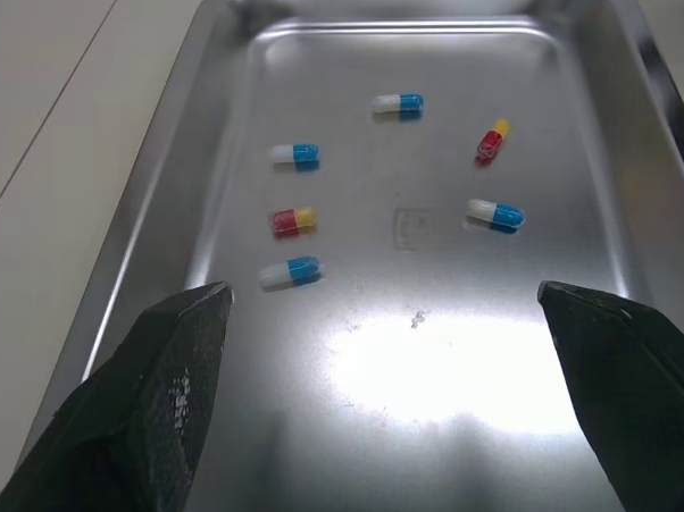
In terms of depth, which comes first from the camera: the spot at pixel column 2, row 382 or the spot at pixel column 590, row 308?
=> spot at pixel column 590, row 308
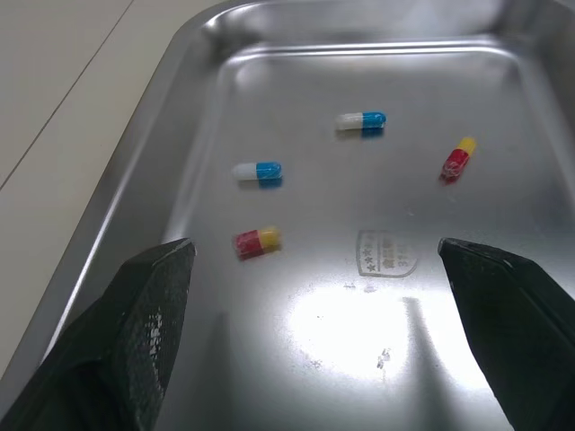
In terms of depth, which comes first from the camera: the spot at pixel column 425, row 25 or the spot at pixel column 424, row 285?
=> spot at pixel column 424, row 285
